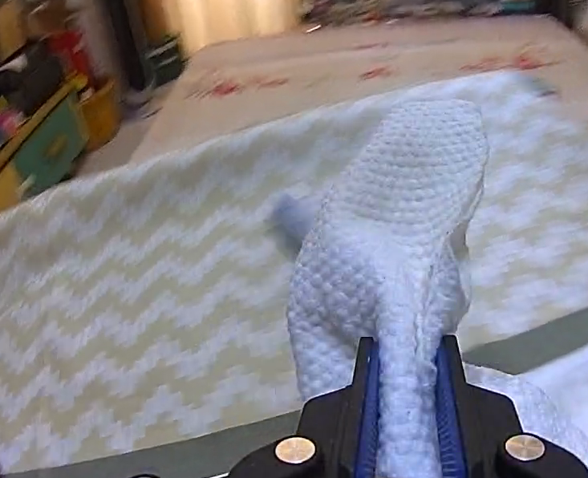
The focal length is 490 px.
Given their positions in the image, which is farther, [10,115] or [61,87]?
[61,87]

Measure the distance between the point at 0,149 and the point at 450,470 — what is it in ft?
5.822

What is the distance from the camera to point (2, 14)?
1.529 m

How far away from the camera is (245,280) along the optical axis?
291mm

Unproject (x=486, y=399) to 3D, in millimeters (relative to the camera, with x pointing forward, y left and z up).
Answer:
(84, -35, -31)

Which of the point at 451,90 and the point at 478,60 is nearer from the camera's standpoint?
the point at 451,90

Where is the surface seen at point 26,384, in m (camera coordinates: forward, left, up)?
(0.260, 0.167, -0.085)

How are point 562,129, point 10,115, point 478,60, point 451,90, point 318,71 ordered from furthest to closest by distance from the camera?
point 318,71 → point 478,60 → point 10,115 → point 451,90 → point 562,129

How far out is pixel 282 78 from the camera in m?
1.879

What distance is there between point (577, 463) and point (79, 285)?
1.045ft

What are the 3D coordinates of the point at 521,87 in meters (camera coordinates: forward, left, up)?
(0.371, -0.188, 0.130)

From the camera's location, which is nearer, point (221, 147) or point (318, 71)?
point (221, 147)

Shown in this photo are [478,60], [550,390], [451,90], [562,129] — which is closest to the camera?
[550,390]

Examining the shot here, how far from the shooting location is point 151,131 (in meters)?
1.769

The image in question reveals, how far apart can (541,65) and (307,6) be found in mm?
1274

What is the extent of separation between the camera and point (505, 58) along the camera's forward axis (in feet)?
5.542

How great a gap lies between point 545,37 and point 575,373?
210.3 centimetres

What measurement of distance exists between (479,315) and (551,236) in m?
0.078

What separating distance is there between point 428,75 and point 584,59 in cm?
66.0

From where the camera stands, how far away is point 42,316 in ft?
0.985

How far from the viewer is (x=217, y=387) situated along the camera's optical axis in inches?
9.39

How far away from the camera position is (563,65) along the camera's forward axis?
1594 millimetres

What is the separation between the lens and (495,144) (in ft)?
1.113
